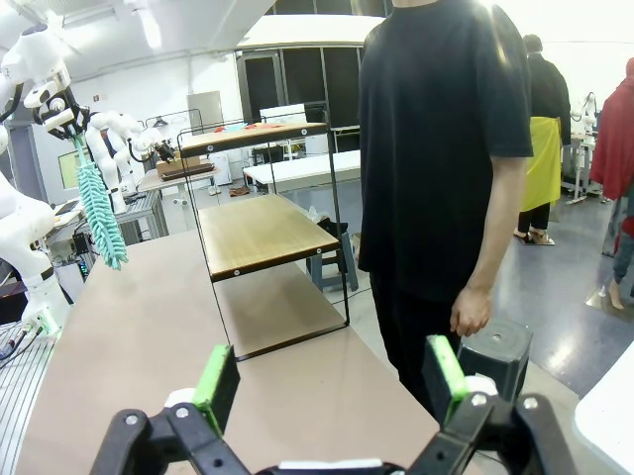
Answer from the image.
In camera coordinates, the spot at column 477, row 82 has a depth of 49.3 cm.
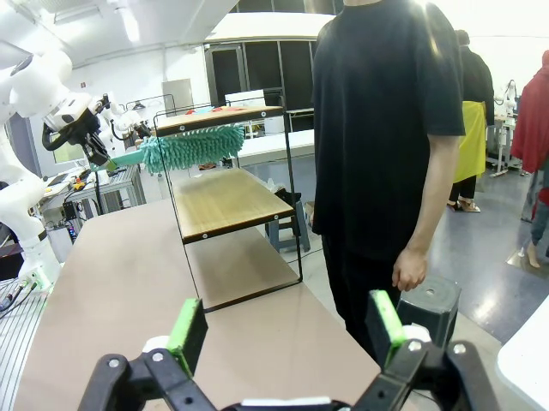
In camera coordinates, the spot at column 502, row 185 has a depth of 290.4 cm.
